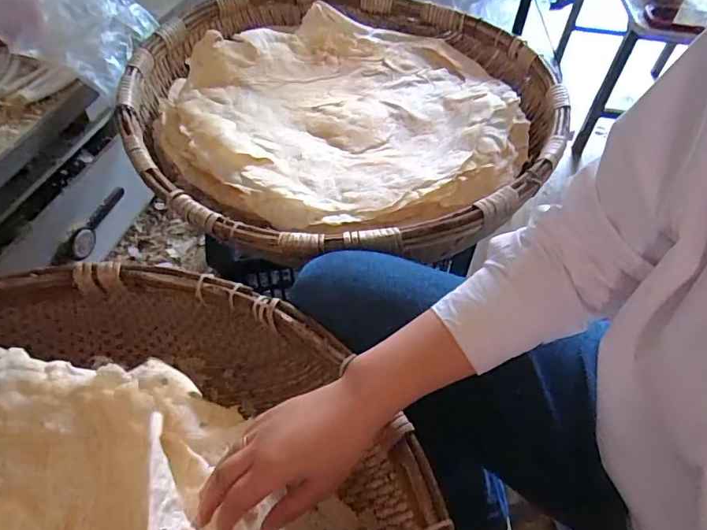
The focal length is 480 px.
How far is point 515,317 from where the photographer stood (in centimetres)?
37.9

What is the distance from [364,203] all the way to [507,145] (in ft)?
0.86

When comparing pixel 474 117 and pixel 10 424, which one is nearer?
pixel 10 424

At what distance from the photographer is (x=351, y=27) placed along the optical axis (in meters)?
0.91

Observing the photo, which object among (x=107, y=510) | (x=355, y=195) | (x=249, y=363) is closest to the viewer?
(x=107, y=510)

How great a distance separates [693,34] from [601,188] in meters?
1.08

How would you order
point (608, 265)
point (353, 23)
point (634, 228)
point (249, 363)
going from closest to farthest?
1. point (634, 228)
2. point (608, 265)
3. point (249, 363)
4. point (353, 23)

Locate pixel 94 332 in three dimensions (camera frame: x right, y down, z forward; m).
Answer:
(-0.308, 0.079, 0.579)

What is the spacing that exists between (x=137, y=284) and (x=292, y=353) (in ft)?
0.62

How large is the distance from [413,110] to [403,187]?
0.746ft

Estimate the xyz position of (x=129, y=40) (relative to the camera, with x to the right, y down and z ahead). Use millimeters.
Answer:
(-385, -389, 815)

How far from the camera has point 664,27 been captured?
1037 millimetres

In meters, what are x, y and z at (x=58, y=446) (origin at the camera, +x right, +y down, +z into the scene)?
(-0.267, 0.164, 0.448)

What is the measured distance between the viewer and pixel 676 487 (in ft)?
0.91

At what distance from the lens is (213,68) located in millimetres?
734

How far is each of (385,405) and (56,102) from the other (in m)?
0.70

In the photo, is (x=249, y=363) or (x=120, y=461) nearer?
(x=120, y=461)

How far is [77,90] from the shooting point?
0.75m

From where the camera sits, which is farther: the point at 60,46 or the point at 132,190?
the point at 132,190

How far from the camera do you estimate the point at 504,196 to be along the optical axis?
23.31 inches

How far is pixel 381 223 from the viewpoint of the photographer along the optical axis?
626mm

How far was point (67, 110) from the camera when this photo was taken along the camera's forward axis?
2.516 feet

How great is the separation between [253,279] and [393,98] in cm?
39.8
